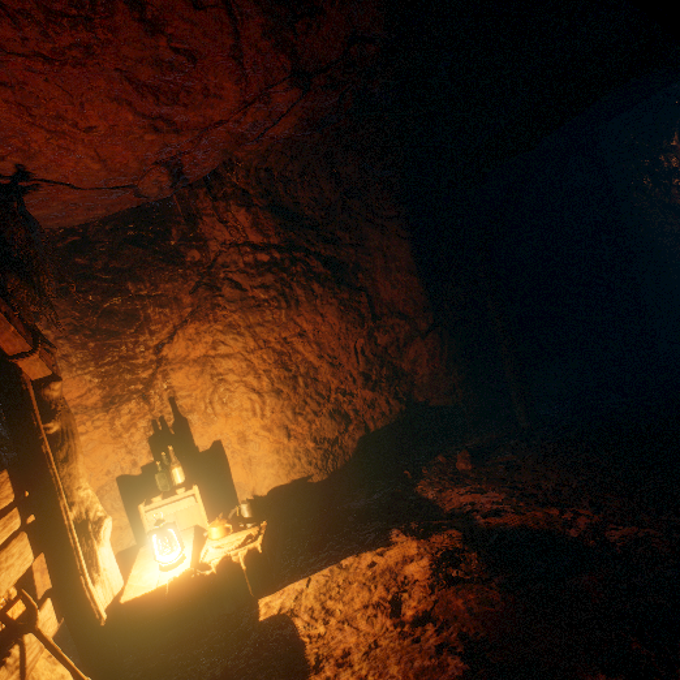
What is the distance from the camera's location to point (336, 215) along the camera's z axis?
5.98m

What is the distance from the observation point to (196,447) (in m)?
5.68

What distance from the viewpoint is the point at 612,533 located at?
3.74 metres

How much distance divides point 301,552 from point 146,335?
11.0 ft

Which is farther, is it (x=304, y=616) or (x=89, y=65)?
(x=304, y=616)

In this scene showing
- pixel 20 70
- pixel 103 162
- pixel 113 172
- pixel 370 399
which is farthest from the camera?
pixel 370 399

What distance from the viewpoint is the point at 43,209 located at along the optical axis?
4.58 meters

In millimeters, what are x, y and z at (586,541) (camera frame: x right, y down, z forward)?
(2170, 1771, 3765)

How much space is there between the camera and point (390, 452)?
643 cm

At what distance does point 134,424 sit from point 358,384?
3.13 m

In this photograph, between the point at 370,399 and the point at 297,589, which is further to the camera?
the point at 370,399

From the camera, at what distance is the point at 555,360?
7.31 metres

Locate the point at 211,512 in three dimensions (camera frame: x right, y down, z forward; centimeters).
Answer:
(-158, 211, 513)

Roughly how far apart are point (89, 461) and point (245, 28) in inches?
197

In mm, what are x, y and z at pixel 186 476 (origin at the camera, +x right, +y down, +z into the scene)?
(-1868, 1653, 5067)

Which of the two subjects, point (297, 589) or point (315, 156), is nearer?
point (297, 589)

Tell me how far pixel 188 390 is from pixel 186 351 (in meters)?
0.54

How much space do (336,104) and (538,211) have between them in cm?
422

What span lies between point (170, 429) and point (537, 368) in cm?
599

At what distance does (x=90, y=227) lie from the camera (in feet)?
17.2

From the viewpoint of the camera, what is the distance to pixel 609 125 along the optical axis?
7638mm

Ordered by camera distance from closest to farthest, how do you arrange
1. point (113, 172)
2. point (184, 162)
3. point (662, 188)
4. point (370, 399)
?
point (113, 172) < point (184, 162) < point (370, 399) < point (662, 188)

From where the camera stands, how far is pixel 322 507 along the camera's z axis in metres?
5.45
